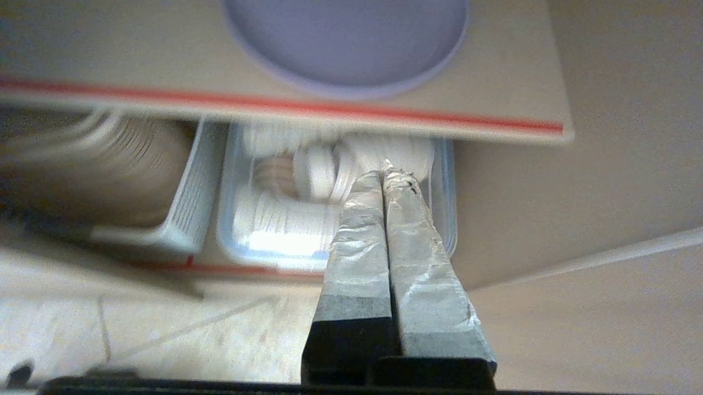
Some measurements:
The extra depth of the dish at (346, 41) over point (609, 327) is 4.7cm.
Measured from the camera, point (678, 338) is 19.5cm away.
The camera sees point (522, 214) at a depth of 34.9cm.
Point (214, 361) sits 63.6cm from the camera.
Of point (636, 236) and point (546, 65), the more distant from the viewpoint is point (546, 65).
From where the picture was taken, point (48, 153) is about 33.0cm away.
